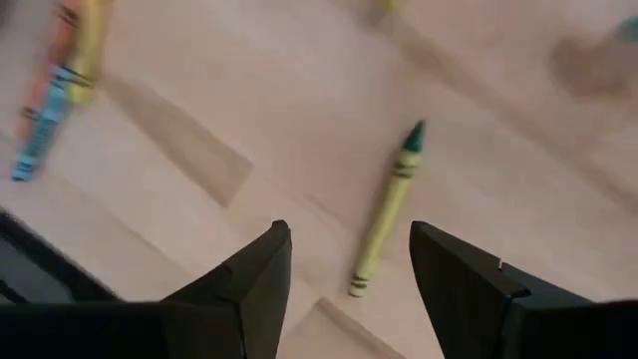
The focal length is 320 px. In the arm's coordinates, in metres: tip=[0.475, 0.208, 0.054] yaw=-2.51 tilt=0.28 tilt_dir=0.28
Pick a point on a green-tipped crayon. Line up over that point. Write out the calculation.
Green-tipped crayon: pixel (386, 211)
Where the gripper would land: (375, 189)
Offset right in the image ≈ 0.005 m
Offset up in the image ≈ -0.011 m
Image right, in the arm's axes = (cos(yaw), sin(yaw)) = (cos(-2.51), sin(-2.51)) = (-0.807, -0.590)
Image up, in the arm's axes = (-sin(yaw), cos(yaw)) = (0.590, -0.807)
Move = offset right * image right + offset up * image up = 0.005 * (-0.807, -0.590) + (-0.011) * (0.590, -0.807) = (-0.011, 0.006) m
New position = tip + move = (0.475, 0.208) + (-0.011, 0.006) = (0.464, 0.214) m
Distance to move = sqrt((-0.011)^2 + 0.006^2) = 0.013 m
Lined up already (within 0.02 m)? 0.013 < 0.02, so yes
